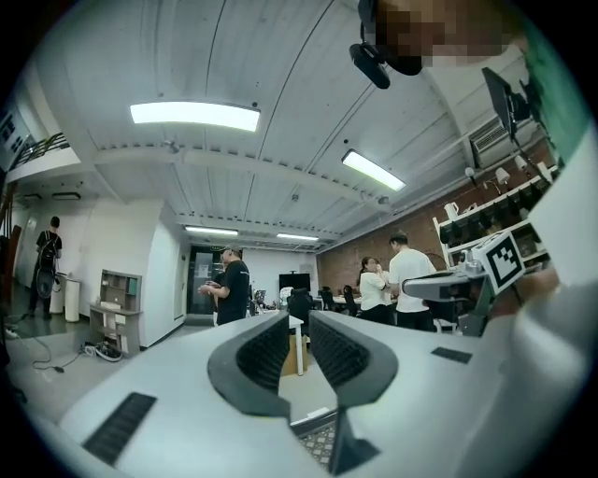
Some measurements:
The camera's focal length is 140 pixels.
How much farther away does point column 257, row 243 sit than point column 177, row 223? [feet] Format: JSON
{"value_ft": 7.0}
Is point column 401, row 217 at a shallower depth than point column 411, row 288? Format: JSON
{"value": false}
In this picture, how far from the camera is point column 323, row 217? [feet] Format: JSON
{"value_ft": 11.9}
does point column 233, row 159 sit closer to the lens than point column 344, row 250 does
Format: JSON
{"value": true}
